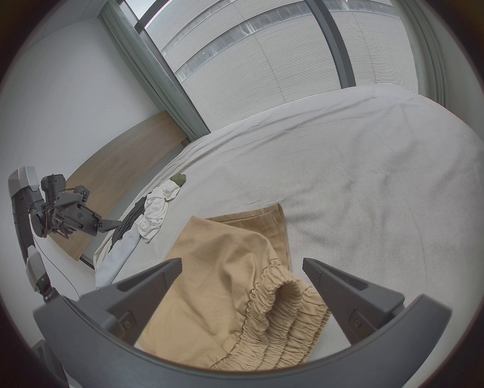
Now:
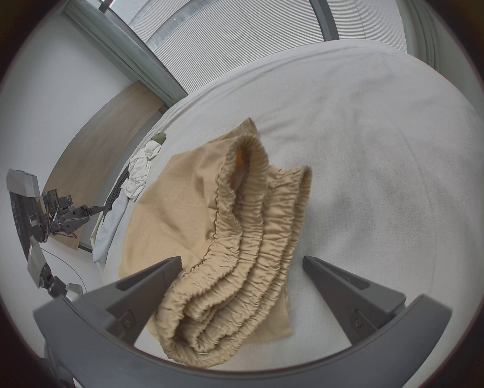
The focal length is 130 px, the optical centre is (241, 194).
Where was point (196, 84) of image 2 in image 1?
[219, 122]
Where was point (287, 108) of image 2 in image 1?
[316, 192]
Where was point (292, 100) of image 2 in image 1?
[320, 181]
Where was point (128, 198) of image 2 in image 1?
[140, 236]
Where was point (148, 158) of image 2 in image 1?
[166, 200]
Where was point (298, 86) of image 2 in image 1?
[326, 158]
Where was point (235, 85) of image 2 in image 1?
[258, 138]
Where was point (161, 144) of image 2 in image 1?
[180, 186]
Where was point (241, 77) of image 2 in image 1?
[264, 129]
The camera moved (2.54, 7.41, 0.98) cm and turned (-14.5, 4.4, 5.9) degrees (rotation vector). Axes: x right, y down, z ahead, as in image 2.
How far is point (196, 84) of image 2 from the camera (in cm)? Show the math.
Same point in image 1: (219, 122)
Lens distortion: too large to triangulate
Estimated depth ≈ 98.2 cm
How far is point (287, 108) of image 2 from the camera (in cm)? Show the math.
Same point in image 1: (316, 192)
Lens distortion: too large to triangulate
Estimated depth ≈ 17.6 cm
